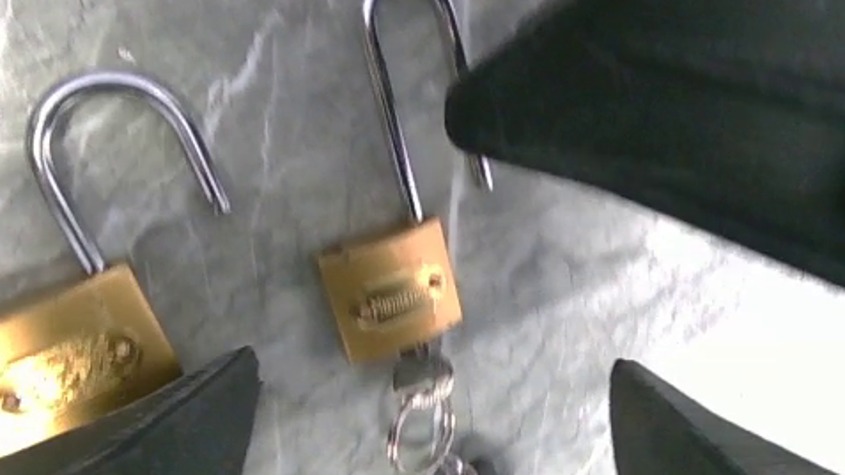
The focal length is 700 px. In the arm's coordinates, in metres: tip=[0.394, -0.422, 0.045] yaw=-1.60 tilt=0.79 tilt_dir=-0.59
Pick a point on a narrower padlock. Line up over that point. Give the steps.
Narrower padlock: pixel (390, 284)
Going straight down, the gripper lands at: (408, 353)
Offset right in the image ≈ -0.004 m
Offset up in the image ≈ 0.017 m
Image right, in the arm's axes = (cos(yaw), sin(yaw)) = (cos(-1.60), sin(-1.60)) = (-0.029, -1.000)
Image up, in the arm's axes = (-sin(yaw), cos(yaw)) = (1.000, -0.029)
Move = offset right * image right + offset up * image up = -0.004 * (-0.029, -1.000) + 0.017 * (1.000, -0.029) = (0.017, 0.004) m
Goal = tip + move = (0.394, -0.422) + (0.017, 0.004) = (0.411, -0.418) m
Distance to move = sqrt(0.017^2 + 0.004^2) = 0.017 m
Lined up before moving (within 0.02 m)? 0.017 < 0.02, so yes
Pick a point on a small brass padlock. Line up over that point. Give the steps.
Small brass padlock: pixel (36, 369)
Going straight down, the gripper lands at: (408, 353)
Offset right in the image ≈ -0.074 m
Offset up in the image ≈ 0.007 m (as if seen from straight overhead; perspective puts the point's pixel below the landing spot)
Image right, in the arm's axes = (cos(yaw), sin(yaw)) = (cos(-1.60), sin(-1.60)) = (-0.029, -1.000)
Image up, in the arm's axes = (-sin(yaw), cos(yaw)) = (1.000, -0.029)
Move = offset right * image right + offset up * image up = -0.074 * (-0.029, -1.000) + 0.007 * (1.000, -0.029) = (0.009, 0.074) m
Goal = tip + move = (0.394, -0.422) + (0.009, 0.074) = (0.403, -0.348) m
Distance to move = sqrt(0.009^2 + 0.074^2) = 0.075 m
Lined up before moving (within 0.02 m)? 0.075 >= 0.02, so no
